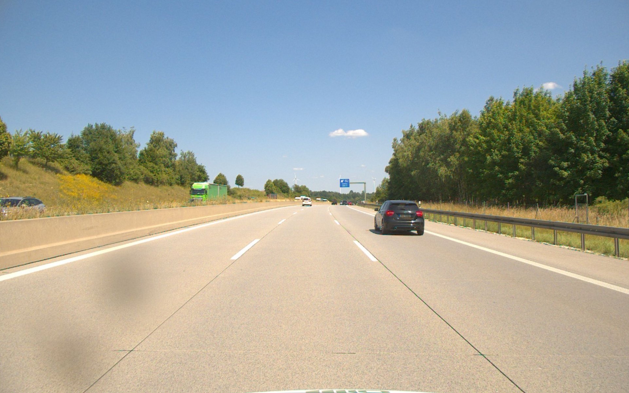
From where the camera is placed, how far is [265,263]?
12.0m

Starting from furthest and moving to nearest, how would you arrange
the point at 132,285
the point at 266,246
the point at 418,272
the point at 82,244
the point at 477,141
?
the point at 477,141 → the point at 266,246 → the point at 82,244 → the point at 418,272 → the point at 132,285

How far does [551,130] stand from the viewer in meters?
41.5

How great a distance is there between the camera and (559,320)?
267 inches

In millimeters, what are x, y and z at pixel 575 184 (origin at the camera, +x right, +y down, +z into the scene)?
(20324, -911, 41072)

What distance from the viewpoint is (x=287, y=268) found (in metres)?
11.3

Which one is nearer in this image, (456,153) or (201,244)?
(201,244)

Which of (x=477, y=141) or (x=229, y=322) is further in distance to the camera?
(x=477, y=141)

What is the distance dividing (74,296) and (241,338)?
3674 millimetres

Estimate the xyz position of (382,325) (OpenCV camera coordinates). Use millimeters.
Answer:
(819, 1488, 6427)

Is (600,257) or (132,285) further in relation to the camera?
(600,257)

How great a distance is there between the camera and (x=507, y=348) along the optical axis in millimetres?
5530

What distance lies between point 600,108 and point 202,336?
137 feet

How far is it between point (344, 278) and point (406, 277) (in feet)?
4.02

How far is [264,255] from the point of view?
13.9 m

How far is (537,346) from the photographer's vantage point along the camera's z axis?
5.58m

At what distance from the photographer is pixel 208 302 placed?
7.68m

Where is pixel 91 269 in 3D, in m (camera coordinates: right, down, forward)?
(-4.56, 1.42, 10.87)

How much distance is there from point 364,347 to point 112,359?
2.44 m

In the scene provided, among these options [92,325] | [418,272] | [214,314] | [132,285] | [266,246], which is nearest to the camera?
[92,325]

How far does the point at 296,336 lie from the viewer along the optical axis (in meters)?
5.93

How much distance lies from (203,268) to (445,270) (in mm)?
5184

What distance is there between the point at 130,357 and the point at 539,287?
7.17 meters
